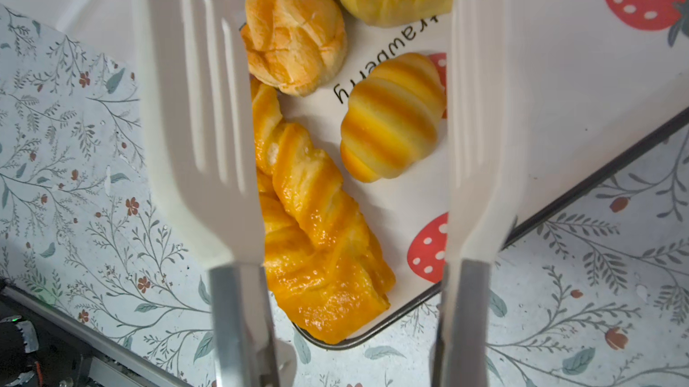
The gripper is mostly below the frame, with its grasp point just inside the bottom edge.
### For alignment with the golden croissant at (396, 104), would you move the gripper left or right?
right

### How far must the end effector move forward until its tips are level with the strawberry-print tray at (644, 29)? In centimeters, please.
15.6 centimeters

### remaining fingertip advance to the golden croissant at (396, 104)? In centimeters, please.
13.1 centimeters

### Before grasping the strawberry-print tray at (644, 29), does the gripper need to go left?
no

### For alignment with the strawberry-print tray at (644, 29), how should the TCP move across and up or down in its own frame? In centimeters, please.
18.8 centimeters to the right, 9.6 centimeters up

